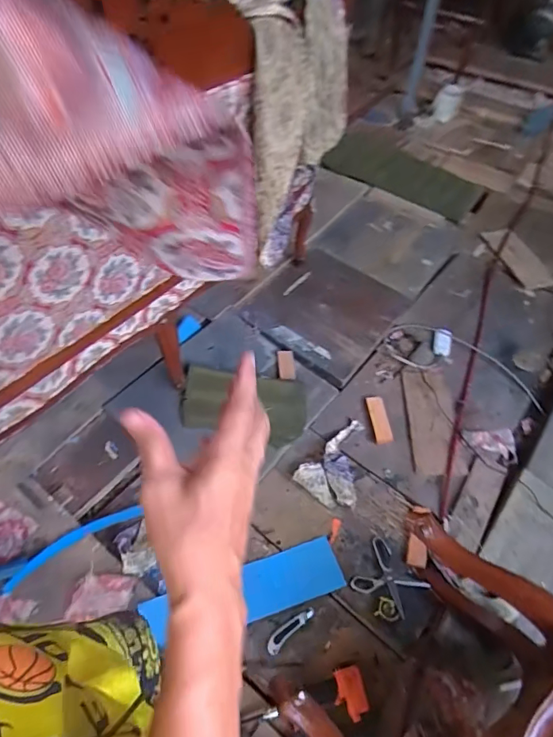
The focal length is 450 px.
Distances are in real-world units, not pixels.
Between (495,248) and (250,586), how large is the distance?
73.17 inches

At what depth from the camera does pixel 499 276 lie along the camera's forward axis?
204.2cm

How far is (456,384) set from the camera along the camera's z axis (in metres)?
1.695

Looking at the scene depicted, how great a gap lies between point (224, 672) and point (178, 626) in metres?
0.039

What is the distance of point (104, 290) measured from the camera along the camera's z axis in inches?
40.44

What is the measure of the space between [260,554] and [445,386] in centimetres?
89.0

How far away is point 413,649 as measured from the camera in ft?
3.782

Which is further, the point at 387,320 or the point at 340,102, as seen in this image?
the point at 387,320

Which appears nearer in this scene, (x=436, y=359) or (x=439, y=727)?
(x=439, y=727)

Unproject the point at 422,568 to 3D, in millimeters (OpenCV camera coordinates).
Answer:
(416, 571, 1264)

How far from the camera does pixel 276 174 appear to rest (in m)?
1.122

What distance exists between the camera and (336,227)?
2.152 m

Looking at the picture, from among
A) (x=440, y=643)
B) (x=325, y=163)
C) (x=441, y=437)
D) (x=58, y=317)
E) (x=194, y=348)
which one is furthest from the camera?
(x=325, y=163)

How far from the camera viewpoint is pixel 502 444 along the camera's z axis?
4.991 feet

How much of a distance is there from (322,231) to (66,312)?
1.459 meters

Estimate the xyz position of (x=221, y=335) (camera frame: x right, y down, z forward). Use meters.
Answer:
(-0.214, -0.129, 1.747)

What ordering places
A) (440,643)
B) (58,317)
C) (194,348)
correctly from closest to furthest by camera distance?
(58,317) < (440,643) < (194,348)

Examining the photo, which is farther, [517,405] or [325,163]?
[325,163]

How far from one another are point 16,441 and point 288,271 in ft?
3.984

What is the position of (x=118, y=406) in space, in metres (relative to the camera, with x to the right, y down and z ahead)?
(-0.551, 0.132, 1.573)

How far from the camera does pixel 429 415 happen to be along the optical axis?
1569 millimetres

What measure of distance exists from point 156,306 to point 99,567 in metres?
0.726

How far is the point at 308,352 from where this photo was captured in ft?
5.570
